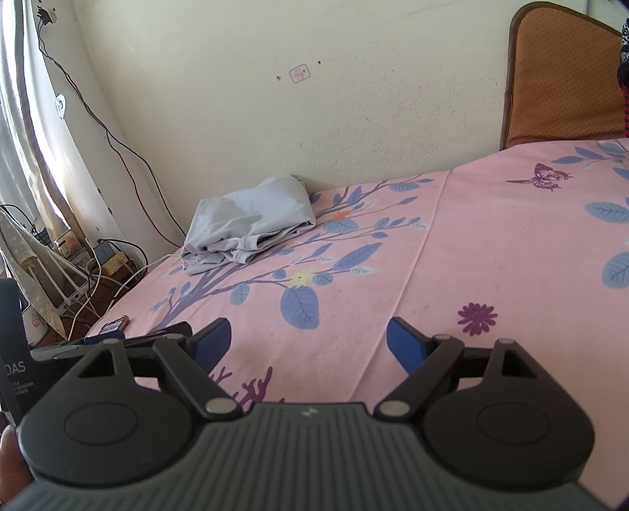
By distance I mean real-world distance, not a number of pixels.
* **distance point (441, 225) to point (173, 217):** 0.70 m
* **distance camera to point (282, 468):** 0.04 m
* **deeper object, point (441, 225) vs point (237, 58):** Point (237, 58)
* **est. distance point (109, 322) to point (186, 63):** 0.51 m
* **point (173, 217) depth:** 0.75 m
* **point (262, 183) depth:** 0.49 m
* **point (186, 63) depth (from camera):** 0.45 m
* **sensor-to-point (109, 322) distance:** 0.42 m
